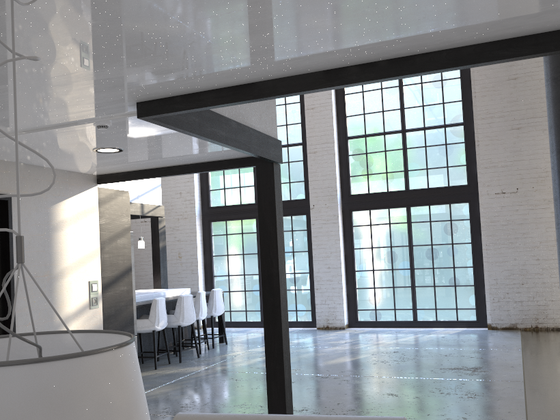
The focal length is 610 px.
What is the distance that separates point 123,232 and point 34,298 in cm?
148

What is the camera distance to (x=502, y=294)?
10.3 meters

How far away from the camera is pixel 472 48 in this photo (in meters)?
2.58

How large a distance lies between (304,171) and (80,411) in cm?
1124

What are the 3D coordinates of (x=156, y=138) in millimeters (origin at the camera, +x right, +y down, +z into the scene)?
(-853, -488, 4147)

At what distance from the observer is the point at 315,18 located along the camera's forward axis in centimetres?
219

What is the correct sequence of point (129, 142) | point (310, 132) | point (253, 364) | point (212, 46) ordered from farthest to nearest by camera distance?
1. point (310, 132)
2. point (253, 364)
3. point (129, 142)
4. point (212, 46)

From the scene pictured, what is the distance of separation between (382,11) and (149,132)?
6.98 ft

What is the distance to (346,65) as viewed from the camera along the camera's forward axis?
9.08 feet

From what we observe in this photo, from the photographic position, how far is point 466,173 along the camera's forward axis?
10.9 m

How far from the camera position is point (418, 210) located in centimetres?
1118

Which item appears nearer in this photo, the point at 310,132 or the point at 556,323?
the point at 556,323

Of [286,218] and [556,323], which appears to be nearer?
[556,323]

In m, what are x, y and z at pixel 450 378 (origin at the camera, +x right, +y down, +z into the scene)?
(1.86, 1.85, 6.65)

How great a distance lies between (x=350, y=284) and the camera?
11.5m

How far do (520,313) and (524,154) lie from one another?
266 cm

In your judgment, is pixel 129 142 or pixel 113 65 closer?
pixel 113 65

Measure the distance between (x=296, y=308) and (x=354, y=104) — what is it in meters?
4.10

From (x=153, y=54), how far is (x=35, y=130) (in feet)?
5.08

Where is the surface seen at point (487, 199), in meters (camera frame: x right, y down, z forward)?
(3.52, -0.18, 10.46)

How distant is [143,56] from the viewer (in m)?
2.47

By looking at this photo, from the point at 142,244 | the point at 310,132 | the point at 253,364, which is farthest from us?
the point at 310,132

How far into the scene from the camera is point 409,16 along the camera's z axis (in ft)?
7.32
